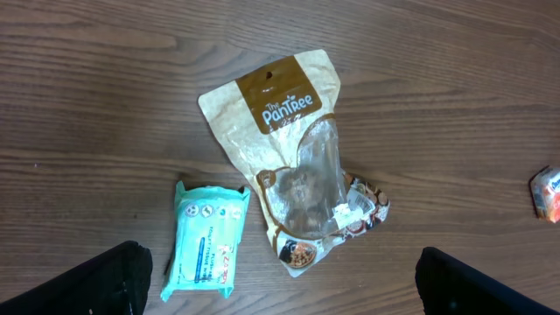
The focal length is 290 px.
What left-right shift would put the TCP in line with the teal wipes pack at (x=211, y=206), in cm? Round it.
7cm to the left to line up with the teal wipes pack at (x=211, y=206).
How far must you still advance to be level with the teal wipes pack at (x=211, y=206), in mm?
Close to 171mm.
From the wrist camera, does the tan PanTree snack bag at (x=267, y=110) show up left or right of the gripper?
My answer: left.
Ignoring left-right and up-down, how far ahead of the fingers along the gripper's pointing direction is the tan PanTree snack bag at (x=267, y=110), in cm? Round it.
21cm in the pointing direction.
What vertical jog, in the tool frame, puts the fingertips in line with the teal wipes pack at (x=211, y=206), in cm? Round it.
The up/down move of the end effector in its own frame that lines it up with the teal wipes pack at (x=211, y=206) is 10cm down.
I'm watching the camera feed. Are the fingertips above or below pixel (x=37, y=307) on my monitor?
In the image, the fingertips are above pixel (x=37, y=307).
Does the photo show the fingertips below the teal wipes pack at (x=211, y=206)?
Yes.
